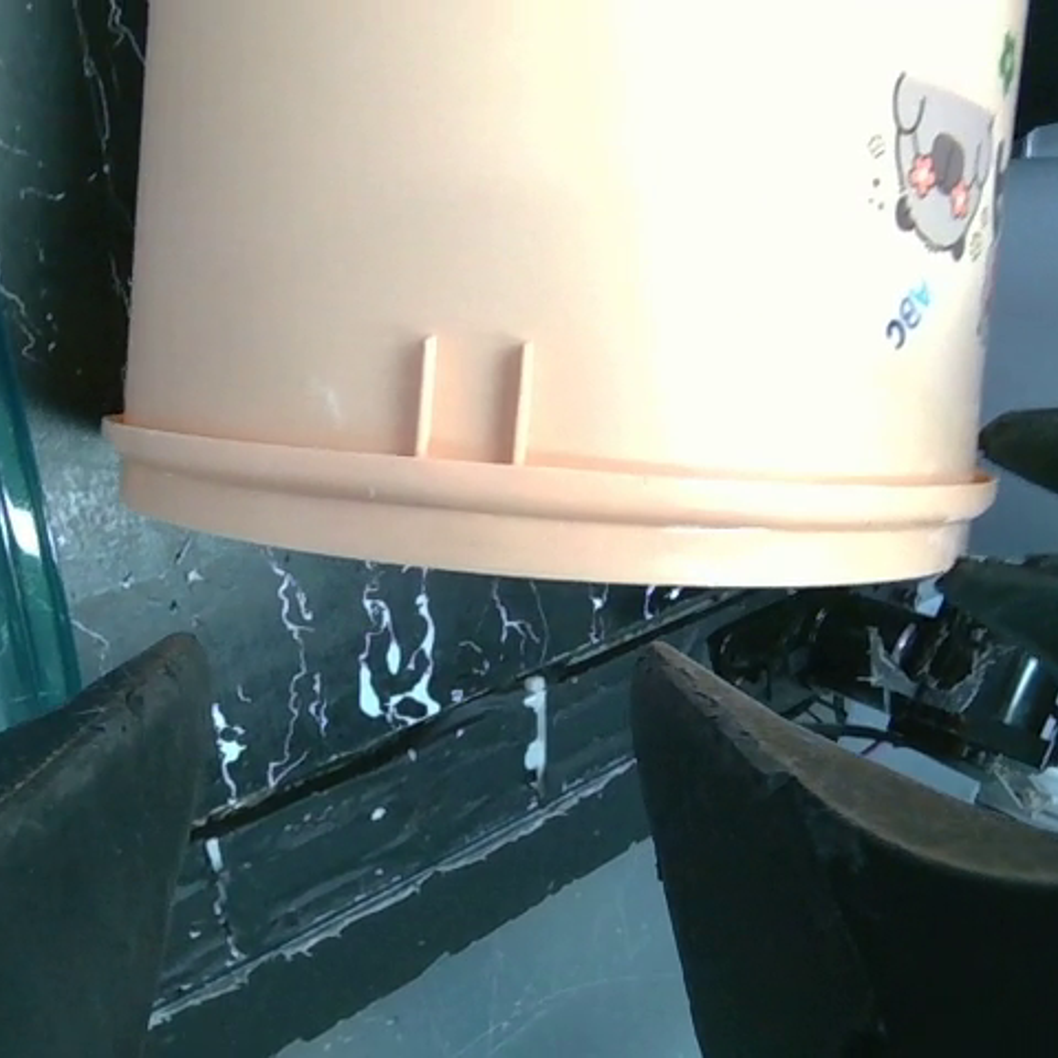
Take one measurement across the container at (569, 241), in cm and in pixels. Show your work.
True size: about 17.8 cm
Edges: (135, 293), (986, 293)
Size in the image = 986 - 135 = 851 px
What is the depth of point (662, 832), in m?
0.131
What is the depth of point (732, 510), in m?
0.168
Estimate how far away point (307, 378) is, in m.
0.175
